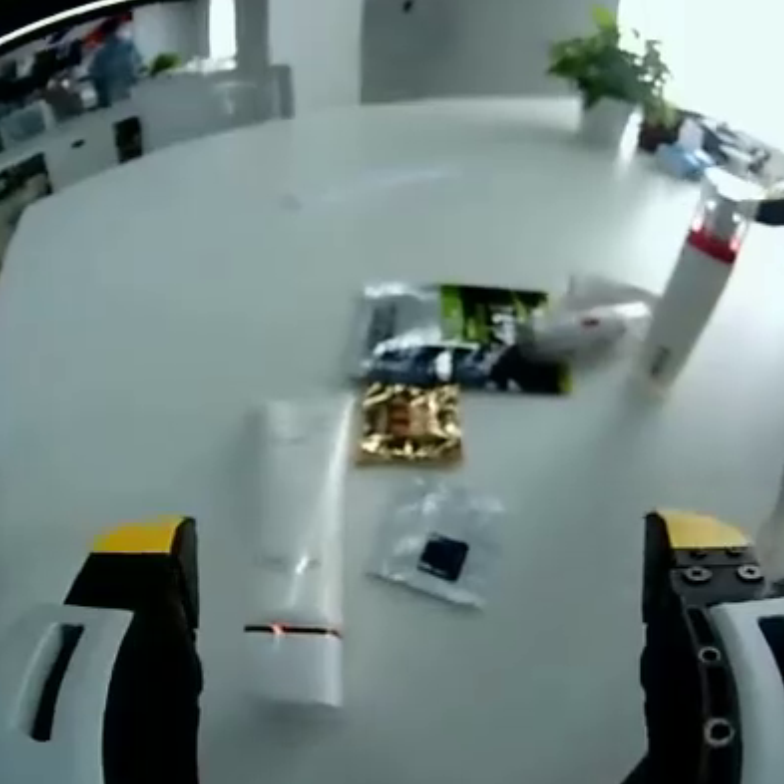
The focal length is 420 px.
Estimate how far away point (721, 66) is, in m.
1.36
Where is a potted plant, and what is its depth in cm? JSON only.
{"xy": [619, 78], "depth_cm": 79.6}
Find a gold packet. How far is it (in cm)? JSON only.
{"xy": [411, 425], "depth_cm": 25.5}
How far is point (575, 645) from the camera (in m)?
0.15
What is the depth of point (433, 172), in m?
0.61
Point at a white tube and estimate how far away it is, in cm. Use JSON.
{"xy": [296, 621], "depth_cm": 14.1}
